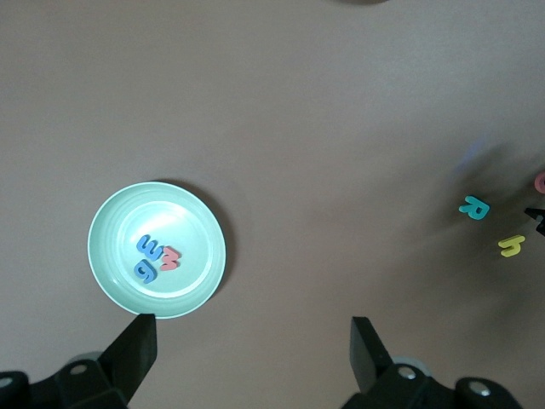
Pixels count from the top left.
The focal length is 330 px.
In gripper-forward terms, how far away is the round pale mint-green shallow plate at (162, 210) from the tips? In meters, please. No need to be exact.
roughly 0.32 m
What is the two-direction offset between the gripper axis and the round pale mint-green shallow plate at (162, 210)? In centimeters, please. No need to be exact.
left by 15 cm and up by 3 cm
